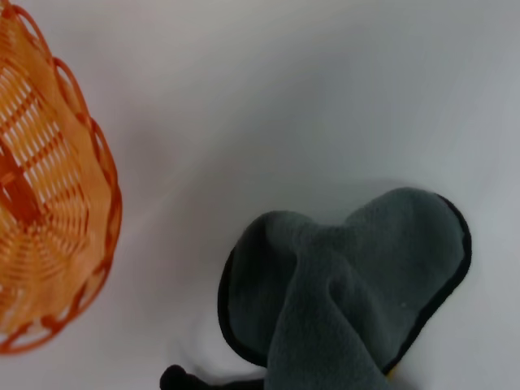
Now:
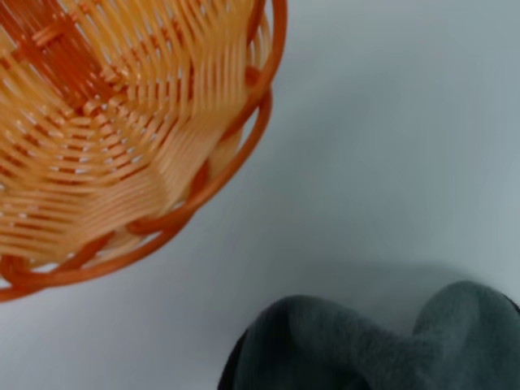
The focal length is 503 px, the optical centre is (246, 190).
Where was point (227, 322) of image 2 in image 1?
[218, 243]
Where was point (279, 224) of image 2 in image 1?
[253, 160]
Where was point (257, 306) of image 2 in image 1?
[241, 228]
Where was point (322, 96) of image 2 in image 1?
[281, 46]
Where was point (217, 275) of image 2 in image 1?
[206, 206]
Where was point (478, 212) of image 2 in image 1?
[421, 133]
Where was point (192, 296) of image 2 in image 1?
[188, 224]
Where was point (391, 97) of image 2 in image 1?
[340, 40]
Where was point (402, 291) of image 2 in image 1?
[359, 205]
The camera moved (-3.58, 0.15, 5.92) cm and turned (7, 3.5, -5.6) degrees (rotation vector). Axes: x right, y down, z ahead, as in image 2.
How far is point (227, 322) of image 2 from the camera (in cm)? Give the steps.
Match in image 1: (218, 243)
Lens distortion: small
Corrected for the turn = (218, 243) rotated by (-7, -3.5, 5.6) degrees = (178, 302)
Shift in x = 178 − 227 = -49 px
Pixels from centre = 178 − 246 = -68 px
Depth = (focal length × move right − pixels from centre × move ahead) / shift = (503 × (-3.58) − (-68) × 5.92) / (-49) = (-1800.74 − (-402.56)) / (-49) = -1398.18 / (-49) = 28.5 cm
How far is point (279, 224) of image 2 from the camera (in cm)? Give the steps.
Match in image 1: (253, 160)
Lens distortion: small
Corrected for the turn = (253, 160) rotated by (-7, -3.5, 5.6) degrees = (222, 221)
Shift in x = 222 − 279 = -57 px
Pixels from centre = 222 − 246 = -24 px
Depth = (focal length × move right − pixels from centre × move ahead) / shift = (503 × (-3.58) − (-24) × 5.92) / (-57) = (-1800.74 − (-142.08)) / (-57) = -1658.66 / (-57) = 29.1 cm
